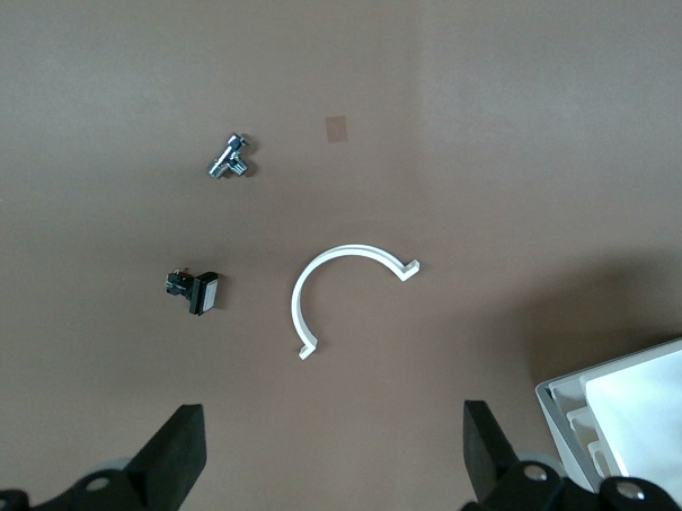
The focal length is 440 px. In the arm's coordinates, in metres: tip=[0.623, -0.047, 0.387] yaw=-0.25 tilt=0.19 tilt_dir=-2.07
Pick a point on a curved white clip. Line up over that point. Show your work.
Curved white clip: at (404, 271)
Spot straight below the gripper: (370, 208)
Offset right in the image ≈ 0.041 m
Offset up in the image ≈ -0.077 m
Image right, in the arm's axes = (cos(yaw), sin(yaw)) = (cos(-0.25), sin(-0.25)) = (0.969, -0.247)
Image up, in the arm's axes = (-sin(yaw), cos(yaw)) = (0.247, 0.969)
Move = offset right * image right + offset up * image up = 0.041 * (0.969, -0.247) + (-0.077) * (0.247, 0.969) = (0.021, -0.085) m
New position = tip + move = (0.623, -0.047) + (0.021, -0.085) = (0.644, -0.132) m
Length of the move = sqrt(0.021^2 + (-0.085)^2) = 0.088 m
Lined up before the move (within 0.02 m)? 0.088 >= 0.02, so no
